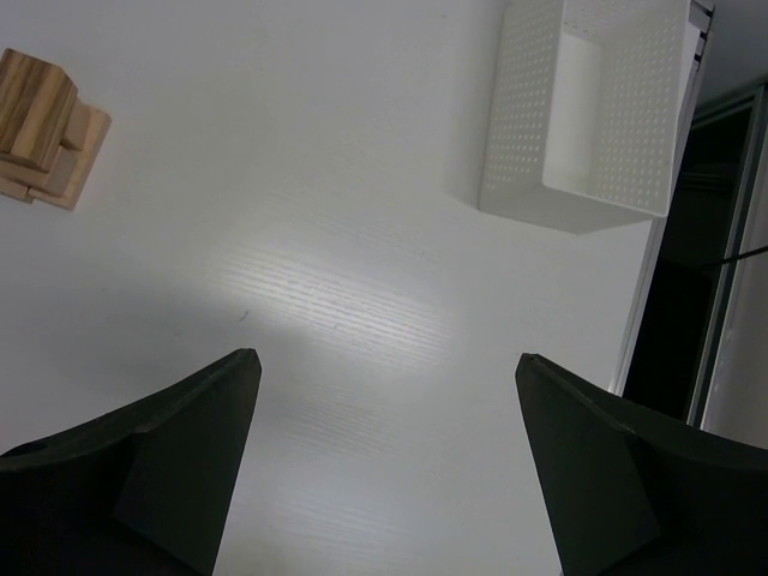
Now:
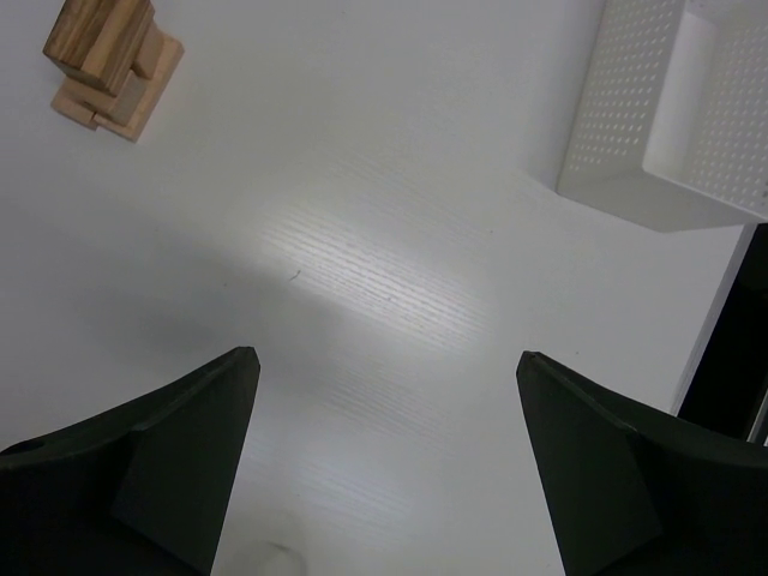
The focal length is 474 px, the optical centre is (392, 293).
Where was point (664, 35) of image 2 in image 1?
[547, 65]
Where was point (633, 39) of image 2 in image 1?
[524, 68]
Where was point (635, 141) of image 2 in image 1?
[535, 159]
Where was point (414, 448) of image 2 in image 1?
[377, 464]
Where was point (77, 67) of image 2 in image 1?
[6, 152]
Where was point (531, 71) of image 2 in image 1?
[441, 103]
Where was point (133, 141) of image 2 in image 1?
[70, 209]
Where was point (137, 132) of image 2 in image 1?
[73, 201]
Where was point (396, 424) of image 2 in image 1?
[357, 444]
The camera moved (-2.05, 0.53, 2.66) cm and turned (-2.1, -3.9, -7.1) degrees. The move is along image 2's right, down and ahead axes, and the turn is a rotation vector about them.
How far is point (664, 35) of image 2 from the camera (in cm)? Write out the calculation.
Match in image 1: (547, 65)
Lens distortion: small
Corrected for the turn = (547, 65) rotated by (2.1, 3.9, 7.1) degrees = (616, 61)
Parallax in x = 616 - 664 = -48 px
Pixels from centre = 616 - 392 = 224 px
Depth = (focal length · move right - pixels from centre · move ahead) / parallax = (474 · (-2.05) - 224 · 2.66) / (-48) = (-971.7 - 595.84) / (-48) = -1567.54 / (-48) = 32.7 cm
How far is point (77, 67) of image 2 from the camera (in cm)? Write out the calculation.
Match in image 1: (6, 152)
Lens distortion: small
Corrected for the turn = (6, 152) rotated by (2.1, 3.9, 7.1) degrees = (73, 97)
Parallax in y = 97 - 67 = 30 px
Pixels from centre = 97 - 293 = -196 px
Depth = (focal length · move down - pixels from centre · move ahead) / parallax = (474 · 0.53 - (-196) · 2.66) / 30 = (251.22 - (-521.36)) / 30 = 772.58 / 30 = 25.8 cm
